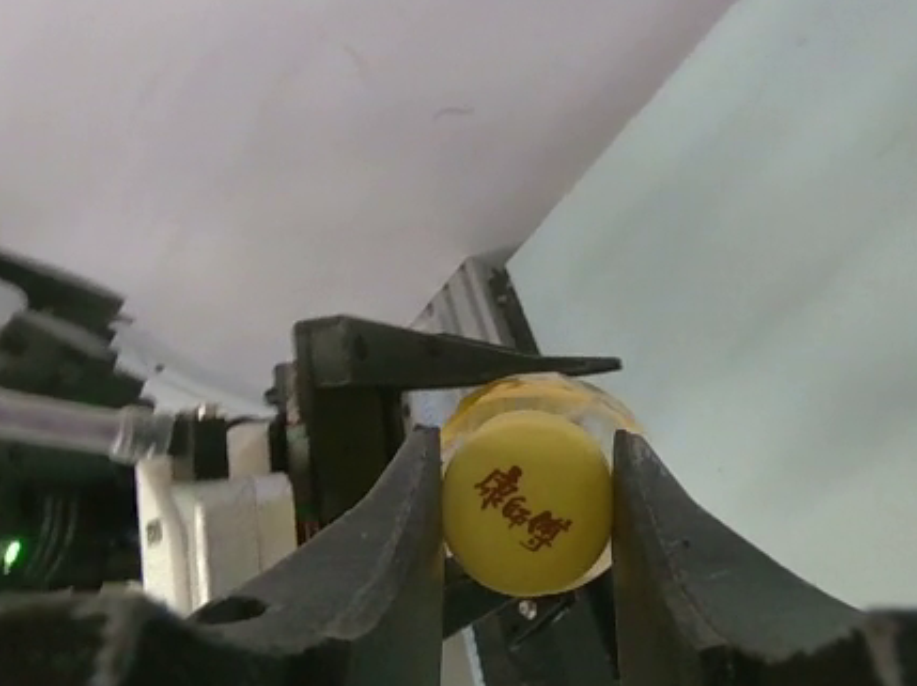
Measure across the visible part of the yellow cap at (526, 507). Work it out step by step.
Physical size ≈ 2.8 cm
Edge pixels: (526, 411), (526, 595)
Apparent size = 595 − 411 = 184 px
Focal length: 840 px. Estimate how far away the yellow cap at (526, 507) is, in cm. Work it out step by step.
Distance = focal length × physical size ÷ apparent size = 840 × 2.8 ÷ 184 = 12.8 cm
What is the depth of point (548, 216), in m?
0.808
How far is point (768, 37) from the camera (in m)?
0.665
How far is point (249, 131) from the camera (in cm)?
73.4
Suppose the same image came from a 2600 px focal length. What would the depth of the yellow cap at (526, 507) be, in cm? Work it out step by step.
Distance = focal length × physical size ÷ apparent size = 2600 × 2.8 ÷ 184 = 39.6 cm
